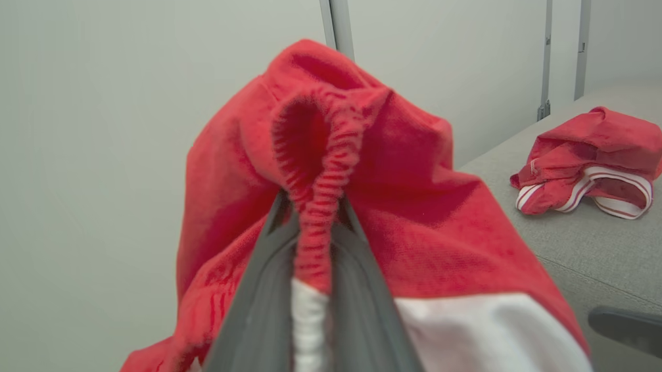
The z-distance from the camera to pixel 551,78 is 130.6 centimeters.
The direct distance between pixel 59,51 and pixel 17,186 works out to 19.4 centimeters.
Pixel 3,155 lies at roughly 39.4 centimeters from the camera.
